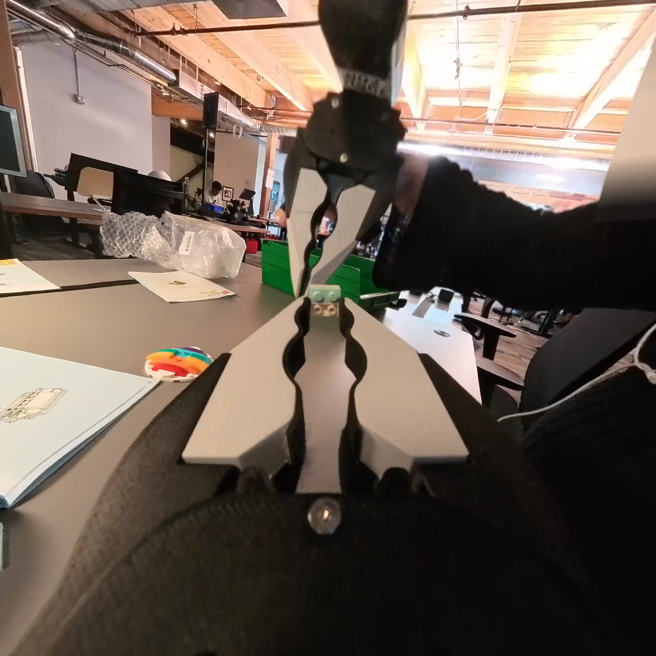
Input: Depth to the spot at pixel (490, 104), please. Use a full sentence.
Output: Seen from the camera, the spot at pixel (490, 104) lies at a depth of 4079 millimetres.
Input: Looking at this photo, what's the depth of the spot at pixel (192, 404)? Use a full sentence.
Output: The depth of the spot at pixel (192, 404) is 76 millimetres.
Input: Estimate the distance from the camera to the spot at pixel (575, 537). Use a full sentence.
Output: The camera's distance to the spot at pixel (575, 537) comes out to 161 millimetres.
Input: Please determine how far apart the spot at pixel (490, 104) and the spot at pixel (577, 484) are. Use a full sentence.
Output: Going straight from the spot at pixel (490, 104) to the spot at pixel (577, 484) covers 5653 millimetres.
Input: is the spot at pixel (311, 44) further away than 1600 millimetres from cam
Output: Yes
